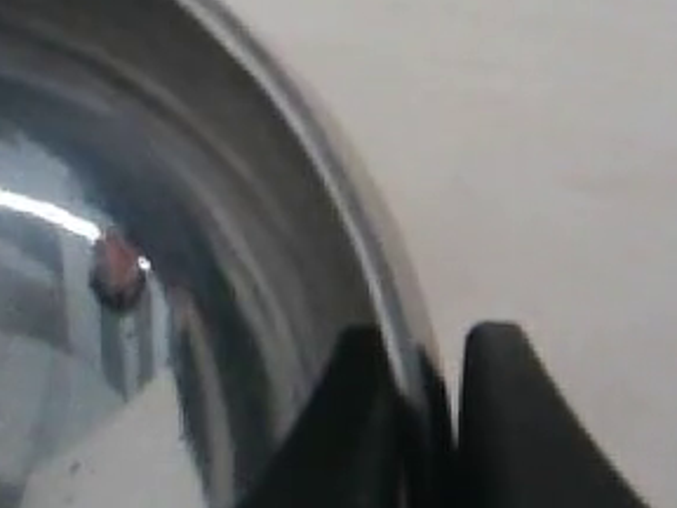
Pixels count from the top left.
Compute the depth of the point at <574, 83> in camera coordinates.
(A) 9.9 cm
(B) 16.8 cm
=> B
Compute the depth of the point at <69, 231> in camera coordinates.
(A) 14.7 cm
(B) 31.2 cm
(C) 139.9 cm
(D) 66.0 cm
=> A
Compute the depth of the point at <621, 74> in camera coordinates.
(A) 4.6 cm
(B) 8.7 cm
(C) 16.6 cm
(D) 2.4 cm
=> C
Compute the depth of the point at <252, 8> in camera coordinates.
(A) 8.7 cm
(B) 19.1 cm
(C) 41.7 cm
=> B
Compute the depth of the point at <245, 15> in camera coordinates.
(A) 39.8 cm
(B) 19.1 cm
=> B
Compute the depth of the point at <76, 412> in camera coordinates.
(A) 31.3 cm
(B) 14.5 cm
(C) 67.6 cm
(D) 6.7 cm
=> B
